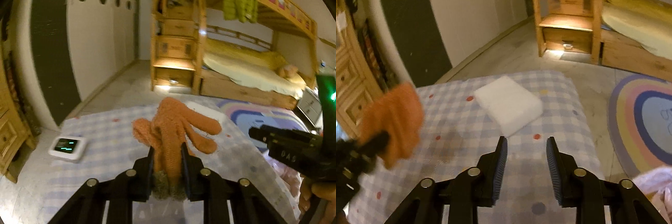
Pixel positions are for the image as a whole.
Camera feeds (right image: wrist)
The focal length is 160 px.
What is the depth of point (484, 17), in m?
1.409
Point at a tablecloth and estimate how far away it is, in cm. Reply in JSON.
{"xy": [462, 134], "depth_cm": 23.0}
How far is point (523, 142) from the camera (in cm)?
20.8
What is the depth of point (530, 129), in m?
0.224
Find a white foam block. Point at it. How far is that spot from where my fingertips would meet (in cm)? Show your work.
Where the fingertips would meet: pixel (527, 147), depth ~ 12.9 cm
White foam block: pixel (509, 104), depth ~ 22.5 cm
Forward = object depth - fingertip depth = 22.5 - 12.9 = 9.6 cm
Right of the fingertips ~ -2.6 cm
Down from the fingertips ~ -3.4 cm
Straight-line distance = sqrt(forward**2 + right**2 + down**2) = sqrt(9.6**2 + (-2.6)**2 + (-3.4)**2) = 10.5 cm
